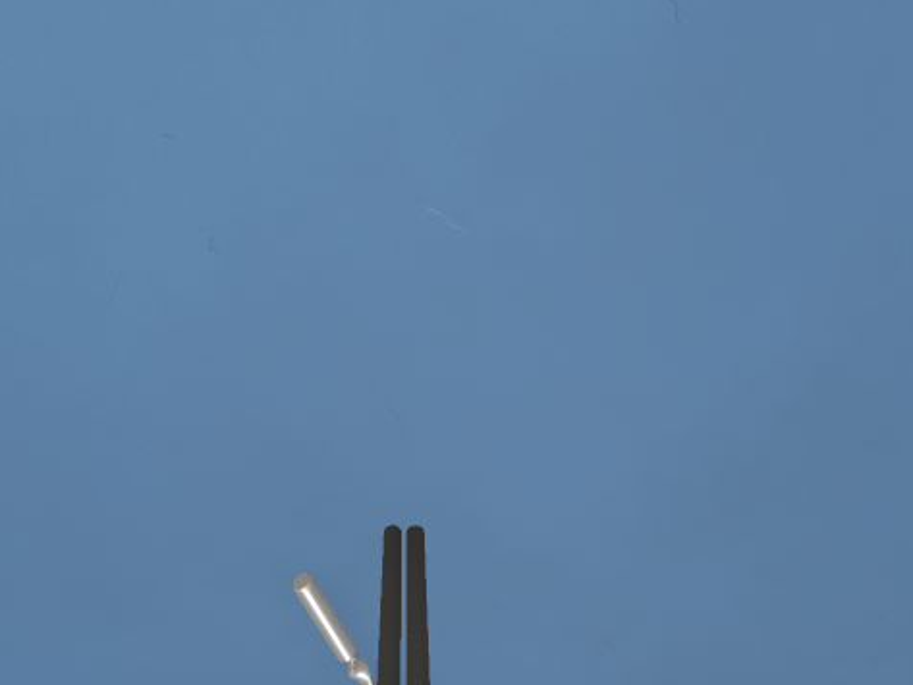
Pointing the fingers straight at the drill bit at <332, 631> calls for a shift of 0.6 inches left and 1.1 inches down.
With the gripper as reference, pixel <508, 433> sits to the right.
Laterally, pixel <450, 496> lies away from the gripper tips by 0.4 inches right.
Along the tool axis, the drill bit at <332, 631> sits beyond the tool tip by 0.3 inches.
